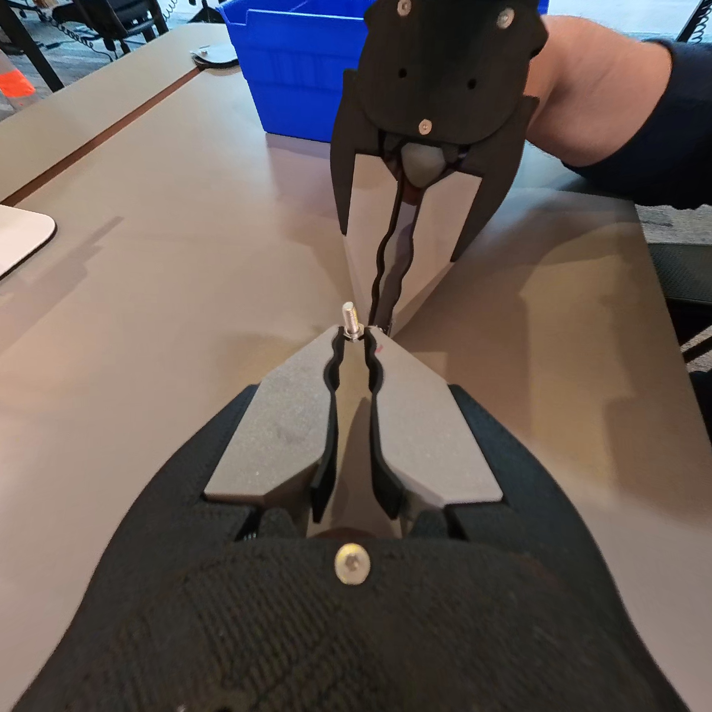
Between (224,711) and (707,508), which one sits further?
(707,508)

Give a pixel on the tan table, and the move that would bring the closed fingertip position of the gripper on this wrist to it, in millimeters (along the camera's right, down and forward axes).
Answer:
[173,269], offset (-150, -57, 94)

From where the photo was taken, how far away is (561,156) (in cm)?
24.9

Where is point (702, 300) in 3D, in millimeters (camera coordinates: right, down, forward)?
(347, -55, 299)

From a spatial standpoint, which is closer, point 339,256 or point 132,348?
point 132,348

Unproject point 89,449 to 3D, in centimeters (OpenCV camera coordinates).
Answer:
(-15.4, 5.4, 17.3)

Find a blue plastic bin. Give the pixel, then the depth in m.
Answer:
(300, 77), 0.296 m

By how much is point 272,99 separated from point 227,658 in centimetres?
43.5

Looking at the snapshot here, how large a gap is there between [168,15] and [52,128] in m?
4.160

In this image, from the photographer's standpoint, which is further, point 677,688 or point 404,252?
point 404,252

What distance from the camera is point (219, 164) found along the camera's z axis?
33.0cm

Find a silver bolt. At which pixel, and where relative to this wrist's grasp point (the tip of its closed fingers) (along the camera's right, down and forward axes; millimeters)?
[349, 316], offset (-2, -3, -22)

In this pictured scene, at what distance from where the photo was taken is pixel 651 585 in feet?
0.443

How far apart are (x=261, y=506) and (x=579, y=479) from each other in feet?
0.563

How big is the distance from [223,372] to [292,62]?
308 millimetres

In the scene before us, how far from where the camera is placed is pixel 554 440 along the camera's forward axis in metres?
0.169

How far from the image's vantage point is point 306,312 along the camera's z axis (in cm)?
22.1

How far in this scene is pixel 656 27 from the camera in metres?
2.757

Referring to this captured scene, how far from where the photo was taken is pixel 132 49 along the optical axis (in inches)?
96.20

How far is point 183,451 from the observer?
2.88 inches
